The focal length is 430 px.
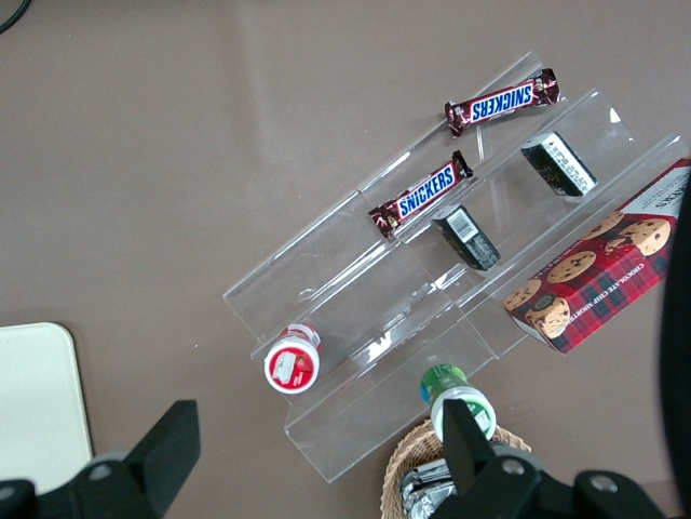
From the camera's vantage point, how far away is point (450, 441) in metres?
0.13

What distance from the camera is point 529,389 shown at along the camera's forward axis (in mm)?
613

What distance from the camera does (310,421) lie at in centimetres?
50.4

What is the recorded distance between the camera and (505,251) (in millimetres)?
589

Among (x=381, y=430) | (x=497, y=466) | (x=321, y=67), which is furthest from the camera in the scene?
(x=321, y=67)

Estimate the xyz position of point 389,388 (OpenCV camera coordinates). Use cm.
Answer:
(4.4, 15.7, 50.9)

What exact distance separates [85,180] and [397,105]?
431 mm

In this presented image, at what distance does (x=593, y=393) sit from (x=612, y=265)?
13.37 inches

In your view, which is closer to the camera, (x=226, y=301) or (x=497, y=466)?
(x=497, y=466)

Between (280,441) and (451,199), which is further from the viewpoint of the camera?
(280,441)

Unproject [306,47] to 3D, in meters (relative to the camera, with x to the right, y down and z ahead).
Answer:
(-0.061, -0.277, 0.570)

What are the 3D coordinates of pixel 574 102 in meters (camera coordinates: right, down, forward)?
(0.298, -0.206, 0.576)

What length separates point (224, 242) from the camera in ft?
1.93

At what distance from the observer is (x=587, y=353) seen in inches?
23.96

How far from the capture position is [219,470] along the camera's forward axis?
0.61m

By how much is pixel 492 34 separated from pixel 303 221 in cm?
35.5

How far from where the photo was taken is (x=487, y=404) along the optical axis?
0.34m

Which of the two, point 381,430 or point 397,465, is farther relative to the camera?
point 397,465

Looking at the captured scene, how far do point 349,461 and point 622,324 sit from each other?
1.383 ft

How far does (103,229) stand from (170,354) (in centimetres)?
19.2

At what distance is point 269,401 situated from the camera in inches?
23.96

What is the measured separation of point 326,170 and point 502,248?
26.5 cm

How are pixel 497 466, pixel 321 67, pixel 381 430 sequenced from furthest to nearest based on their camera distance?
1. pixel 321 67
2. pixel 381 430
3. pixel 497 466
